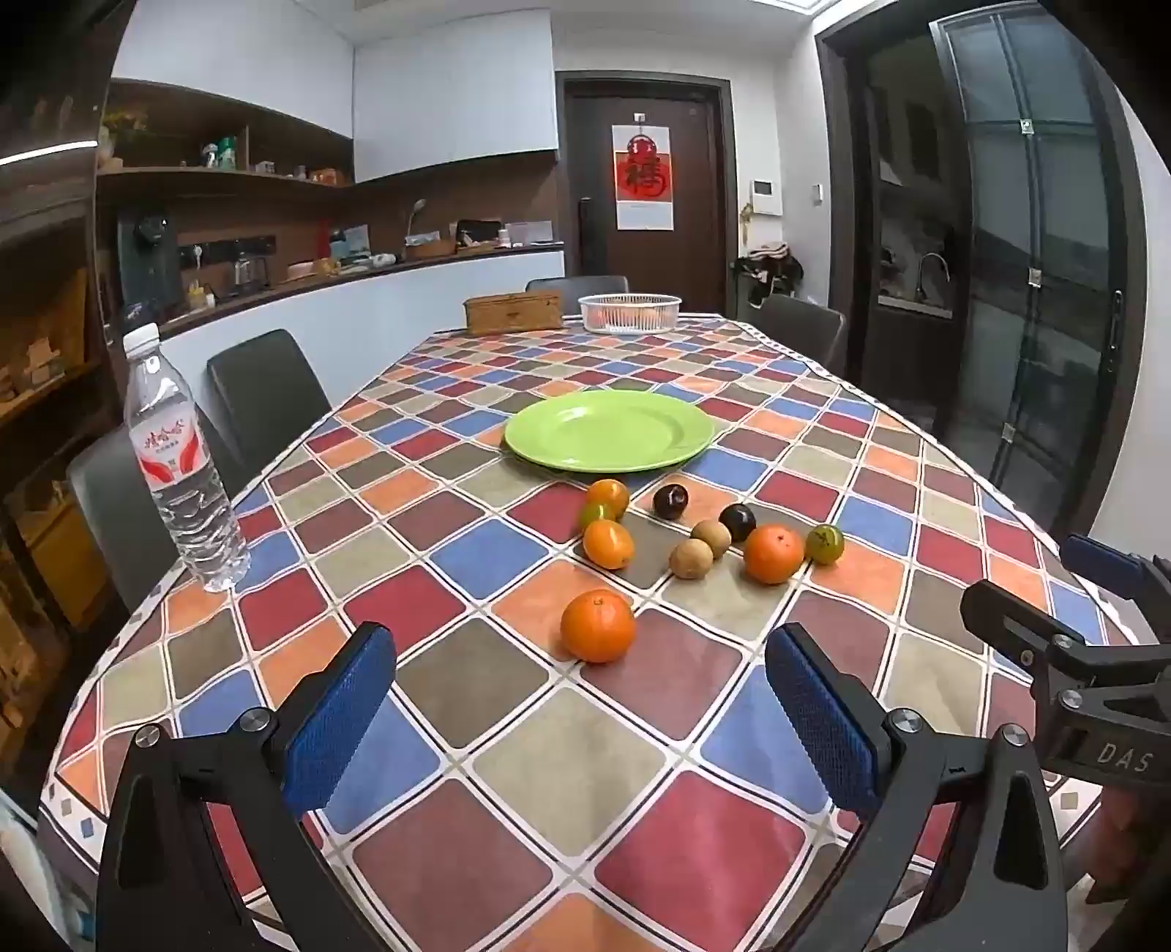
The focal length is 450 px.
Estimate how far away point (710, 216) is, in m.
2.210
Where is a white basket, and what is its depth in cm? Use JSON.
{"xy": [604, 312], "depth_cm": 101.5}
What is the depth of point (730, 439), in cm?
47.8
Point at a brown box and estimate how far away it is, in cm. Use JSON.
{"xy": [530, 309], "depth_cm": 108.6}
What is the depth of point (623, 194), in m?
2.143
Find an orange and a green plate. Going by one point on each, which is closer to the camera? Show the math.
Orange: pixel (595, 622), depth ≈ 22.4 cm
Green plate: pixel (591, 431), depth ≈ 49.4 cm
Compare the depths: 22.4 < 49.4
Closer: orange
